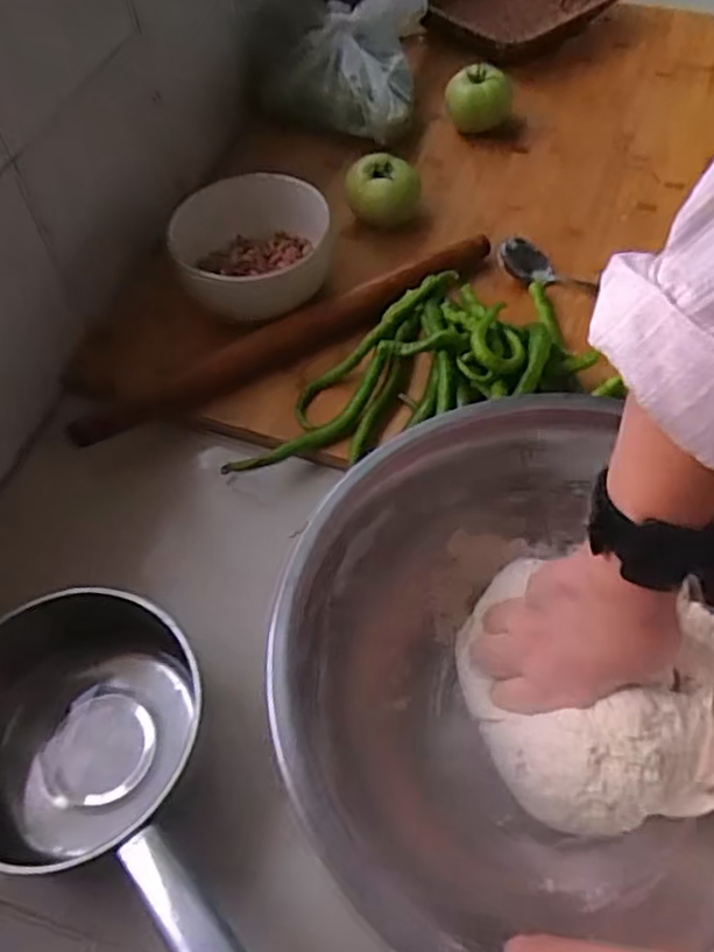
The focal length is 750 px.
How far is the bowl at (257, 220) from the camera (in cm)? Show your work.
Opposite edges: (166, 245), (331, 245)
Actual size ≈ 14.3 cm
Size in pixels = 331 − 166 = 165 px
Depth = focal length × actual size ÷ size in pixels = 750 × 14.3 ÷ 165 = 65.0 cm
